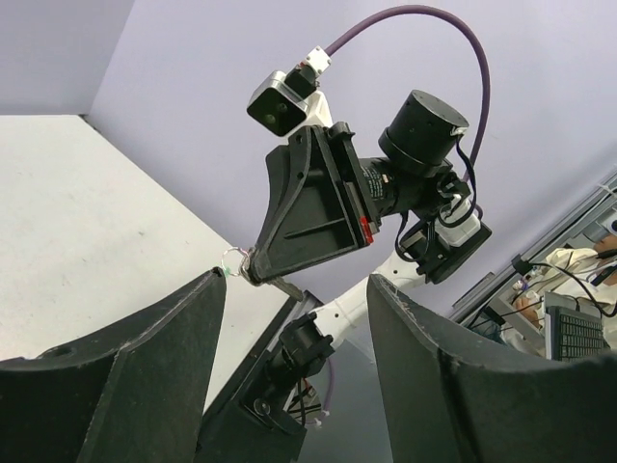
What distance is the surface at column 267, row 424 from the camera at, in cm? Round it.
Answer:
60
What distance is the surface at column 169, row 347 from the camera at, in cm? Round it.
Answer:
9
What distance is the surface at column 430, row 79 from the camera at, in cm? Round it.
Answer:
74
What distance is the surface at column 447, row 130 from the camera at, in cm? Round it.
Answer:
30
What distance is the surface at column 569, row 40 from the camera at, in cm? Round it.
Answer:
66
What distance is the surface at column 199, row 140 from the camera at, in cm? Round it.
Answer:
92
